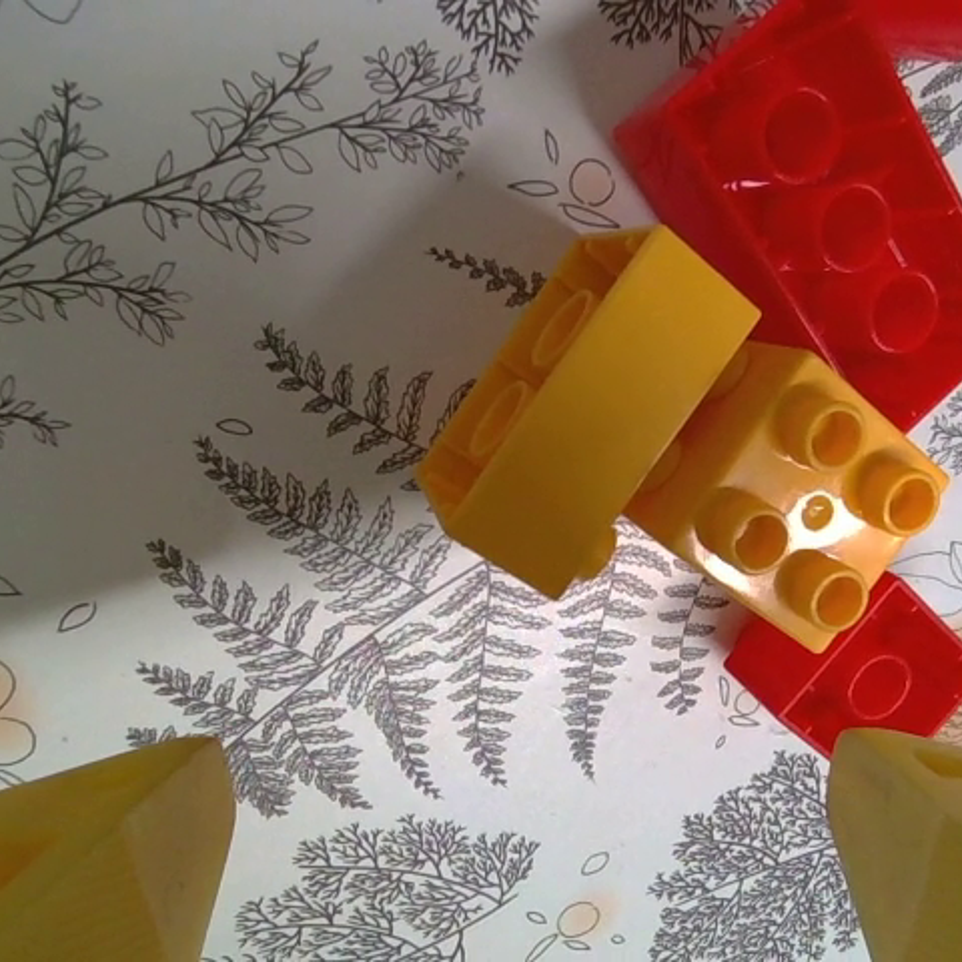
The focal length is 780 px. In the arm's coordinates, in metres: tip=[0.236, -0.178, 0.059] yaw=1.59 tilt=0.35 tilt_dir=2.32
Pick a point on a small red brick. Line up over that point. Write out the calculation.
Small red brick: pixel (860, 672)
Going straight down, the gripper lands at: (458, 621)
Gap right in the image ~ 0.067 m
Gap up in the image ~ -0.009 m
Image right, in the arm's axes = (cos(yaw), sin(yaw)) = (cos(1.59), sin(1.59)) = (-0.019, 1.000)
Image up, in the arm's axes = (-sin(yaw), cos(yaw)) = (-1.000, -0.019)
Move = gap right * image right + gap up * image up = 0.067 * (-0.019, 1.000) + (-0.009) * (-1.000, -0.019) = (0.008, 0.067) m
Target = tip + move = (0.236, -0.178) + (0.008, 0.067) = (0.244, -0.111) m
Distance to move = sqrt(0.008**2 + 0.067**2) = 0.067 m
Lined up to begin with (within 0.02 m)? 0.067 >= 0.02, so no
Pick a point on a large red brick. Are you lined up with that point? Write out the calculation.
Large red brick: pixel (830, 201)
Going straight down, the gripper lands at: (458, 621)
Gap right in the image ~ 0.052 m
Gap up in the image ~ 0.068 m
Image right, in the arm's axes = (cos(yaw), sin(yaw)) = (cos(1.59), sin(1.59)) = (-0.019, 1.000)
Image up, in the arm's axes = (-sin(yaw), cos(yaw)) = (-1.000, -0.019)
Move = gap right * image right + gap up * image up = 0.052 * (-0.019, 1.000) + 0.068 * (-1.000, -0.019) = (-0.069, 0.051) m
Target = tip + move = (0.236, -0.178) + (-0.069, 0.051) = (0.167, -0.127) m
Distance to move = sqrt((-0.069)**2 + 0.051**2) = 0.086 m
Lined up (within 0.02 m)? 0.086 >= 0.02, so no
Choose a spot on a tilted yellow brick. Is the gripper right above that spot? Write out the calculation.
Tilted yellow brick: pixel (588, 407)
Going straight down, the gripper lands at: (458, 621)
Gap right in the image ~ 0.012 m
Gap up in the image ~ 0.041 m
Image right, in the arm's axes = (cos(yaw), sin(yaw)) = (cos(1.59), sin(1.59)) = (-0.019, 1.000)
Image up, in the arm's axes = (-sin(yaw), cos(yaw)) = (-1.000, -0.019)
Move = gap right * image right + gap up * image up = 0.012 * (-0.019, 1.000) + 0.041 * (-1.000, -0.019) = (-0.041, 0.011) m
Target = tip + move = (0.236, -0.178) + (-0.041, 0.011) = (0.195, -0.167) m
Distance to move = sqrt((-0.041)**2 + 0.011**2) = 0.042 m
Lined up (within 0.02 m)? 0.042 >= 0.02, so no
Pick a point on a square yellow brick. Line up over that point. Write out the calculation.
Square yellow brick: pixel (790, 492)
Going straight down, the gripper lands at: (458, 621)
Gap right in the image ~ 0.038 m
Gap up in the image ~ 0.029 m
Image right, in the arm's axes = (cos(yaw), sin(yaw)) = (cos(1.59), sin(1.59)) = (-0.019, 1.000)
Image up, in the arm's axes = (-sin(yaw), cos(yaw)) = (-1.000, -0.019)
Move = gap right * image right + gap up * image up = 0.038 * (-0.019, 1.000) + 0.029 * (-1.000, -0.019) = (-0.030, 0.037) m
Target = tip + move = (0.236, -0.178) + (-0.030, 0.037) = (0.206, -0.141) m
Distance to move = sqrt((-0.030)**2 + 0.037**2) = 0.048 m
Lined up to begin with (within 0.02 m)? 0.048 >= 0.02, so no
